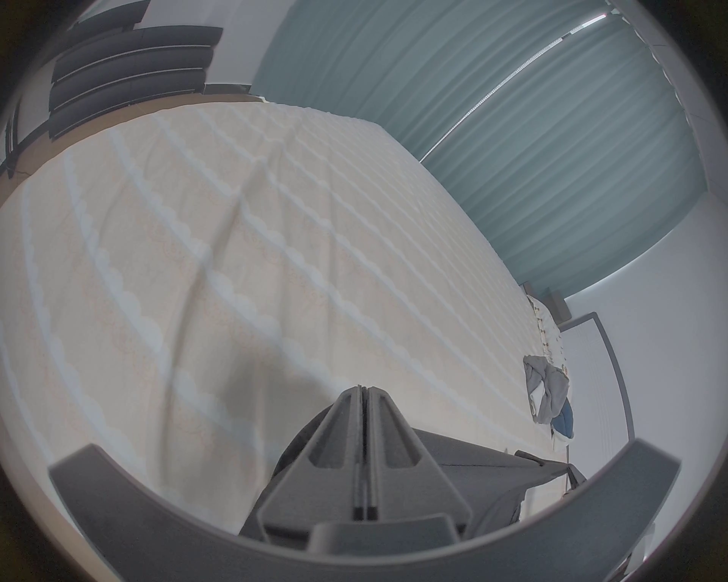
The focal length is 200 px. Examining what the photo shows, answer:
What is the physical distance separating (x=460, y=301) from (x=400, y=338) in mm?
233

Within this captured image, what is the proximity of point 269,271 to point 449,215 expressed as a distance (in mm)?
732

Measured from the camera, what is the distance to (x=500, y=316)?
1.794 feet

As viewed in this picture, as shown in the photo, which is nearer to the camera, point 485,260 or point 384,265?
point 384,265

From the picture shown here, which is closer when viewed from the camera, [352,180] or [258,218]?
[258,218]

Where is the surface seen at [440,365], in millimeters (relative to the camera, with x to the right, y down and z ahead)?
(114, 109, 267)

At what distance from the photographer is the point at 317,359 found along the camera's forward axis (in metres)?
0.17

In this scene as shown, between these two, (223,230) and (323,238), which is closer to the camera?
(223,230)

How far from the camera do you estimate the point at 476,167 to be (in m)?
1.09

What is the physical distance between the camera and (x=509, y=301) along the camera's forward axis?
2.363 feet

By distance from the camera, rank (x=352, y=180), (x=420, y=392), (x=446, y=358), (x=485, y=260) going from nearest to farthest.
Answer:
(x=420, y=392), (x=446, y=358), (x=352, y=180), (x=485, y=260)

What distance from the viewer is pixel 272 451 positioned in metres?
0.11

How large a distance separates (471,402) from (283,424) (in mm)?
292

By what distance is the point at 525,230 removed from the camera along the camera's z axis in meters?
1.20

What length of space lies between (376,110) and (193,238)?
157.2cm

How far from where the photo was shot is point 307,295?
0.19 meters

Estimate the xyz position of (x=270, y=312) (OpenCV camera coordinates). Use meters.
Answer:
(-0.080, 0.019, 0.162)

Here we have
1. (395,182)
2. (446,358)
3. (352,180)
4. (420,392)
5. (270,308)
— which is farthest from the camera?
(395,182)

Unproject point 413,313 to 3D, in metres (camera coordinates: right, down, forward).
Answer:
(0.075, 0.033, 0.281)

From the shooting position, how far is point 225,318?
0.450ft

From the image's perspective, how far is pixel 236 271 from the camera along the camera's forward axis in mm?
158

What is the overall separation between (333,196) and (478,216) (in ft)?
4.61

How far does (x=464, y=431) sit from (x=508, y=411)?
8.62 inches
